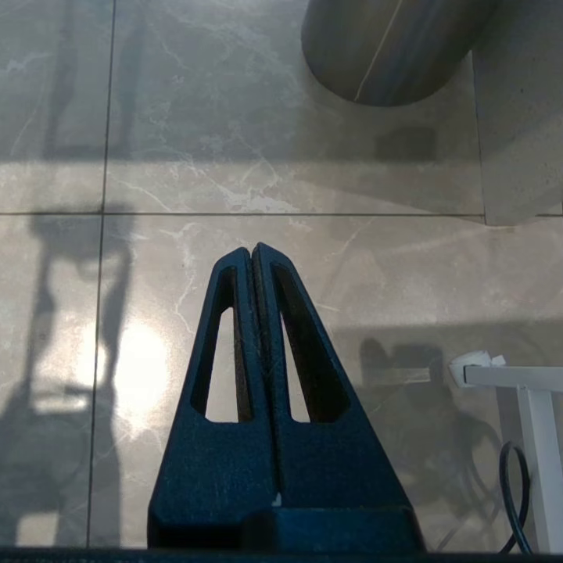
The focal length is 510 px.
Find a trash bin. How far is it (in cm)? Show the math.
Pixel: (385, 45)
Edge pixels: (304, 53), (466, 53)
Size in pixels = 466 - 304 = 162 px
True size: about 19.5 cm
Depth = focal length * true size / size in pixels = 510 * 19.5 / 162 = 61.4 cm
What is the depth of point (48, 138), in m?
0.676
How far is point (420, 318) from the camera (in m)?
0.613
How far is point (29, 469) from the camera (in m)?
0.610
